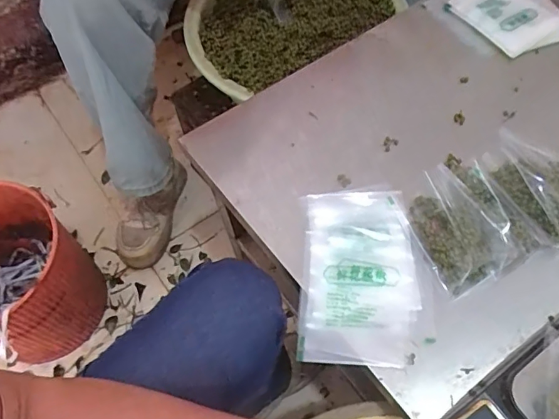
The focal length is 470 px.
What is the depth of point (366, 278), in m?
0.481
